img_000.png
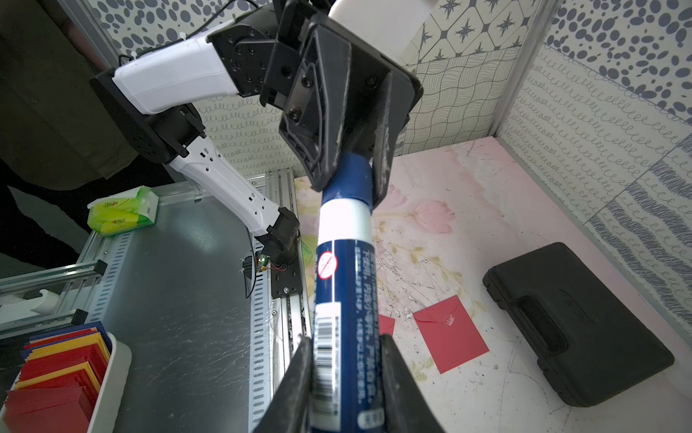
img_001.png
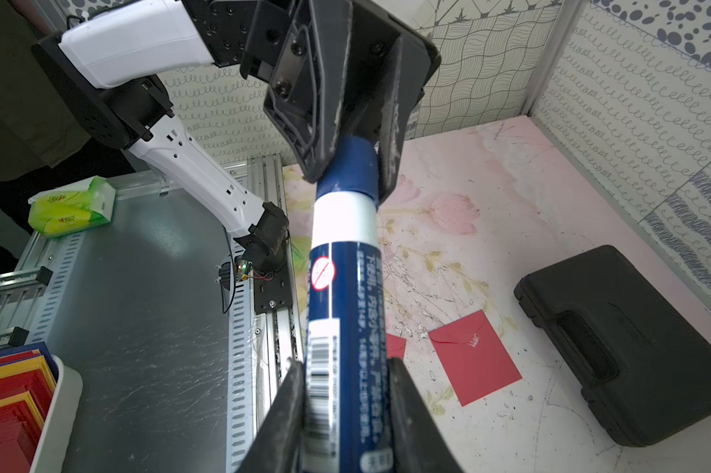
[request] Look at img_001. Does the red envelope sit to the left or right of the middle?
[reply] right
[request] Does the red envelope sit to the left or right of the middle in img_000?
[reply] right
